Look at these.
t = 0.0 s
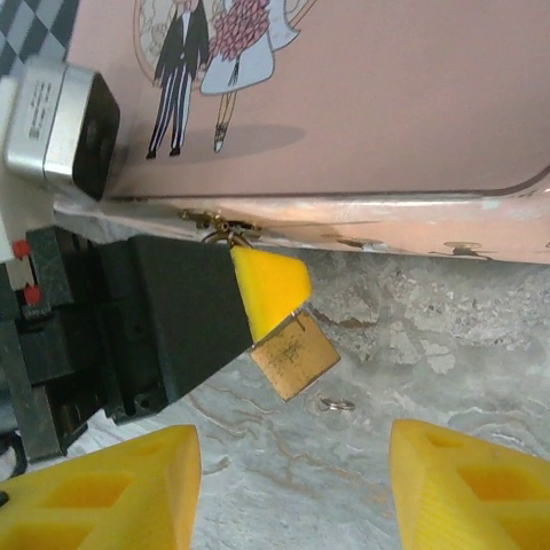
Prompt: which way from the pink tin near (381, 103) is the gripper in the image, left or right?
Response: Left

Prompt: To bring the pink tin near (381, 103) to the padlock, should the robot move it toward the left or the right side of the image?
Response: Left

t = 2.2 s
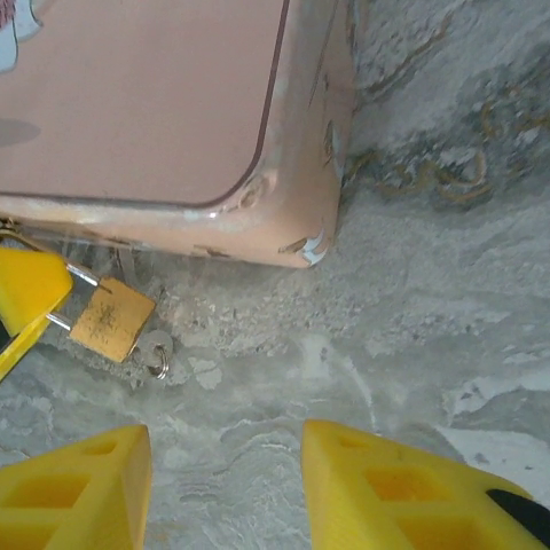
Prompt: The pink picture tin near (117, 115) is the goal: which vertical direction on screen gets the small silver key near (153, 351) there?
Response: Up

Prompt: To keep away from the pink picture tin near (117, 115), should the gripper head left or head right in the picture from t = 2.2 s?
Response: Right

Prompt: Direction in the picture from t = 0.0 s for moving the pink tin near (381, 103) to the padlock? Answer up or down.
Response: Down

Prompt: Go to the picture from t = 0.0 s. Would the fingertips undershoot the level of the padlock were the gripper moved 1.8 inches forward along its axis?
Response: Yes

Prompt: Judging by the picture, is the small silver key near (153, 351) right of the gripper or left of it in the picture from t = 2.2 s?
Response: Left

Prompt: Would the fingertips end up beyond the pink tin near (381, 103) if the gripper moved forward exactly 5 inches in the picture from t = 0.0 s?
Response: Yes

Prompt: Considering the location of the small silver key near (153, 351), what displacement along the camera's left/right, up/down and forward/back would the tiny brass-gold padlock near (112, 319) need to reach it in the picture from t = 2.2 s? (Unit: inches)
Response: Right: 0.5 inches, down: 0.6 inches, forward: 0.8 inches

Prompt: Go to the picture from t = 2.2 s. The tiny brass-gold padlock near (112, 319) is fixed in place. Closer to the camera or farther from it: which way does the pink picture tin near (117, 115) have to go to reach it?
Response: Farther

